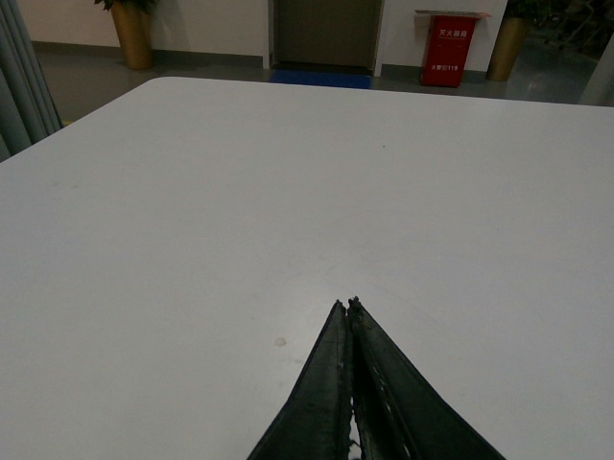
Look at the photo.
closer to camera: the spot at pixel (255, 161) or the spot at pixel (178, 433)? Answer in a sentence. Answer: Of the two, the spot at pixel (255, 161) and the spot at pixel (178, 433), the one nearest the camera is the spot at pixel (178, 433).
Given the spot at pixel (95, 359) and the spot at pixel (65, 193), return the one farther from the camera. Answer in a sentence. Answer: Between the spot at pixel (95, 359) and the spot at pixel (65, 193), the more distant from the lens is the spot at pixel (65, 193).
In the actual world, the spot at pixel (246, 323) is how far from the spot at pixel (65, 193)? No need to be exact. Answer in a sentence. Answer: Between the spot at pixel (246, 323) and the spot at pixel (65, 193), the distance is 222 mm.
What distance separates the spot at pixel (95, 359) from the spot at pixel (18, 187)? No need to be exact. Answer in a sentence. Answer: The spot at pixel (95, 359) and the spot at pixel (18, 187) sit about 229 mm from each other.
